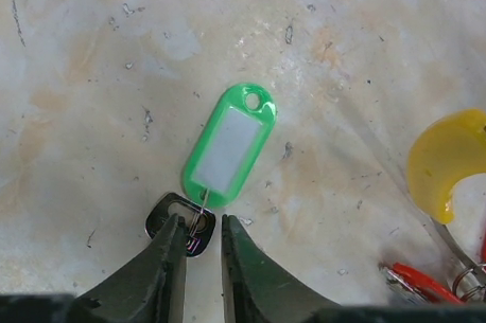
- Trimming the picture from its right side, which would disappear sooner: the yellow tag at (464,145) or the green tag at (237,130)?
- The yellow tag.
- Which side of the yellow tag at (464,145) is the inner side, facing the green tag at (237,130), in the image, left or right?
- Left.
